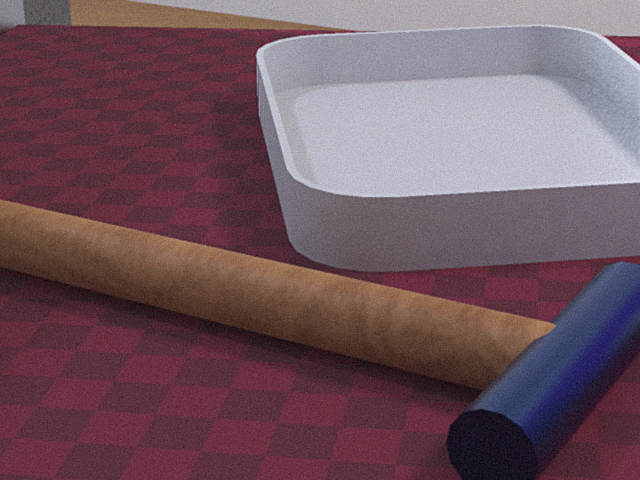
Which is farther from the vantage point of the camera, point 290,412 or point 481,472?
point 290,412

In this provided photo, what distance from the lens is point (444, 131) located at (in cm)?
64.9

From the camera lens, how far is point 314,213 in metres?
0.509

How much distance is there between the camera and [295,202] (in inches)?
20.39

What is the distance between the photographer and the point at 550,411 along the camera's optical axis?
36.6cm

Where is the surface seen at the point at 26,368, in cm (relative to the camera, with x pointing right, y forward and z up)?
(-9.6, 44.1, -4.2)

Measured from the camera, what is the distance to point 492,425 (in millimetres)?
358

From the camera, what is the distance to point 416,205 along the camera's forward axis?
497 mm

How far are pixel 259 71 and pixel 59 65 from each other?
175 millimetres

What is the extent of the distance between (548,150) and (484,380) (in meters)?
0.235

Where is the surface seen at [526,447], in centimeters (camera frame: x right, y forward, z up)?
(5.4, 35.5, -5.4)

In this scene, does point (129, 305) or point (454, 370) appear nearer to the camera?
point (454, 370)

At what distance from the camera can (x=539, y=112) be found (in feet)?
2.212

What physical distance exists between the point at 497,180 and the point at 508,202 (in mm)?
86

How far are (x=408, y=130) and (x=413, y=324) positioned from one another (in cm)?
24.8

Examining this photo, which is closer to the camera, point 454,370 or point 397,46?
point 454,370

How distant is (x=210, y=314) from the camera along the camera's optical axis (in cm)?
45.7
